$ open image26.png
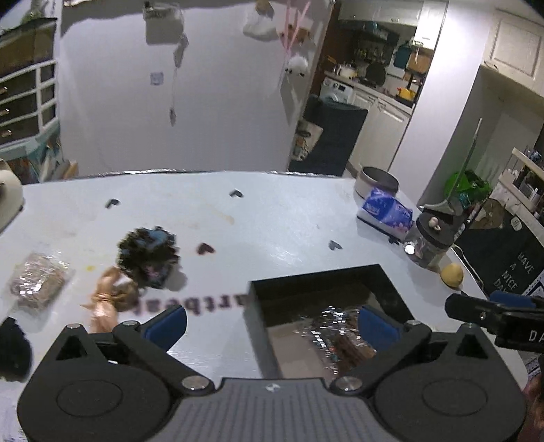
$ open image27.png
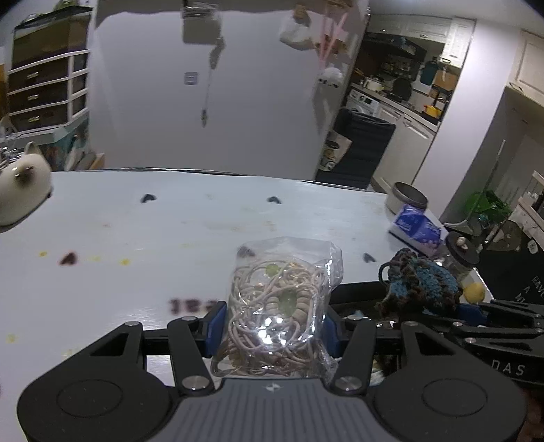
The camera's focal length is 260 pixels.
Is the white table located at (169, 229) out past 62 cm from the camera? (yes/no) No
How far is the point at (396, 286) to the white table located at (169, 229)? Around 36.4 cm
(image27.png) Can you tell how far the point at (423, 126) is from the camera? Around 181.7 cm
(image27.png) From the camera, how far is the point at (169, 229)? Around 41.5 cm
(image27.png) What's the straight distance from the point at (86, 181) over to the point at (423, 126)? Around 227.4 cm
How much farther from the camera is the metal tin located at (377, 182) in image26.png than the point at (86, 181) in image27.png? 13.0 cm
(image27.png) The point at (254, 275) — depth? Around 14.8 cm
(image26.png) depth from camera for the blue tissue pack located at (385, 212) Around 53.2 cm
